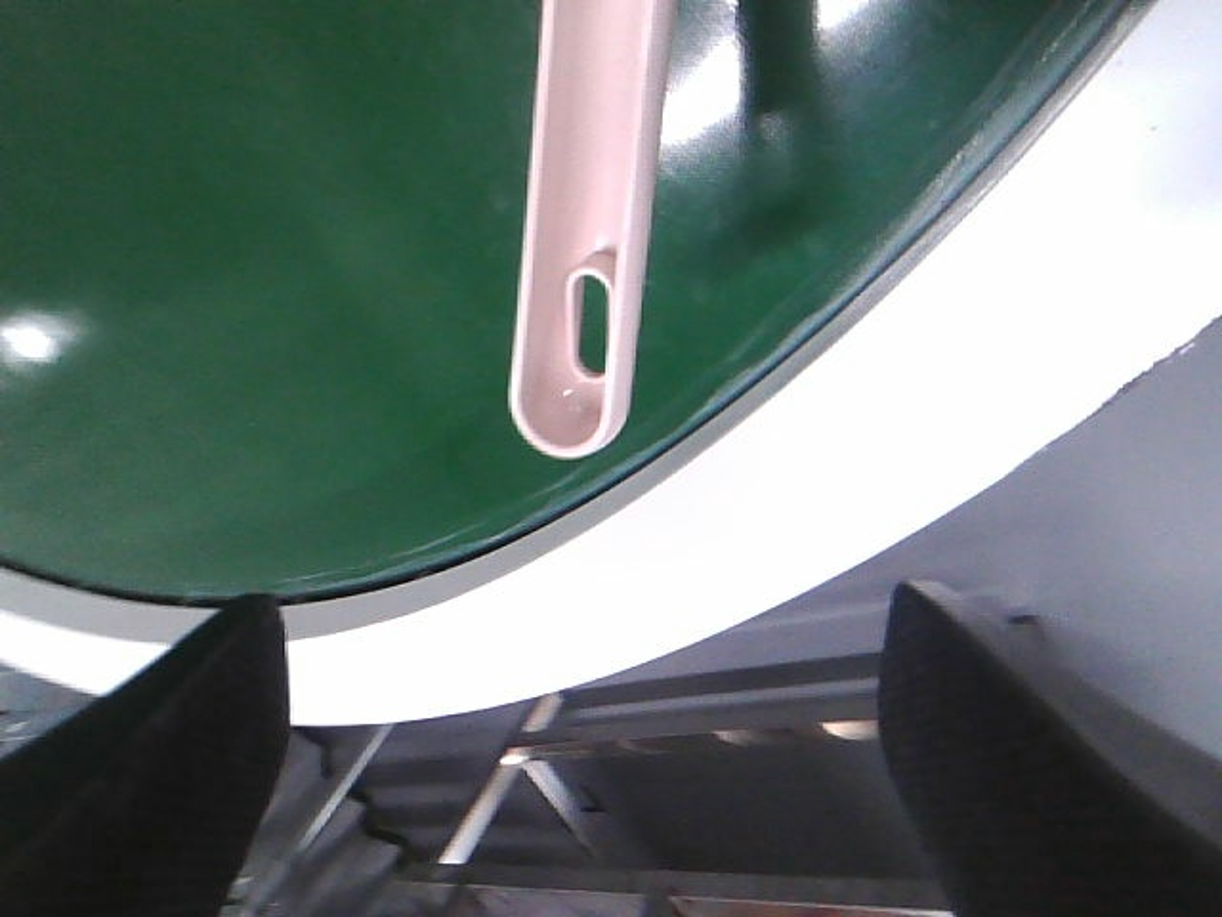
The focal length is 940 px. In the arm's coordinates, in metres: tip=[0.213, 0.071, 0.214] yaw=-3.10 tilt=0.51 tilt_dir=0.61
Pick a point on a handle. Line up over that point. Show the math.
Handle: at (604, 48)
Spot straight below the gripper: (880, 145)
Offset right in the image ≈ -0.057 m
Offset up in the image ≈ 0.035 m
Image right, in the arm's axes = (cos(yaw), sin(yaw)) = (cos(-3.10), sin(-3.10)) = (-0.999, -0.042)
Image up, in the arm's axes = (-sin(yaw), cos(yaw)) = (0.042, -0.999)
Move = offset right × image right + offset up × image up = -0.057 × (-0.999, -0.042) + 0.035 × (0.042, -0.999) = (0.058, -0.033) m
New position = tip + move = (0.213, 0.071) + (0.058, -0.033) = (0.271, 0.038) m
Length of the move = √(0.058² + (-0.033)²) = 0.067 m
Lined up before the move (within 0.02 m)? 0.067 ≥ 0.02, so no
